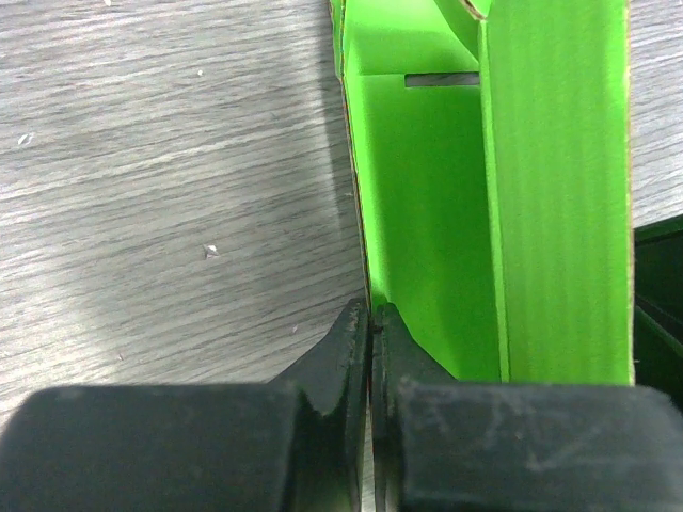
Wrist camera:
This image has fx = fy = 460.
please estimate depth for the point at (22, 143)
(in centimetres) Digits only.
12.4

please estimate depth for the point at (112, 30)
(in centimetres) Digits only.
12.6

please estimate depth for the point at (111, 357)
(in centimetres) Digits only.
13.5

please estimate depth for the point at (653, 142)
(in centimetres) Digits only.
17.3

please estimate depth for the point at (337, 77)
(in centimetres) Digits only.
14.0

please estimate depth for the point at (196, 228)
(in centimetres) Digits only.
13.7

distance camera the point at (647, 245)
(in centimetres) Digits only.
10.9

